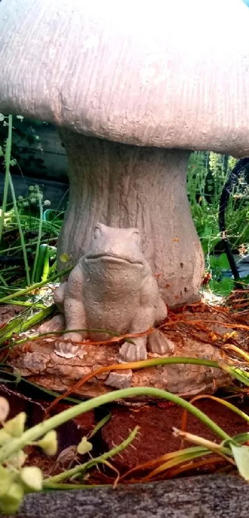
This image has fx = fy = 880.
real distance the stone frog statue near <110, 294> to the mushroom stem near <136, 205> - 13.2 centimeters
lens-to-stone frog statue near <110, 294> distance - 96.6 centimeters
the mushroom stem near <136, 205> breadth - 20.1 centimeters
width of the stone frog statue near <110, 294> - 12.6 centimeters
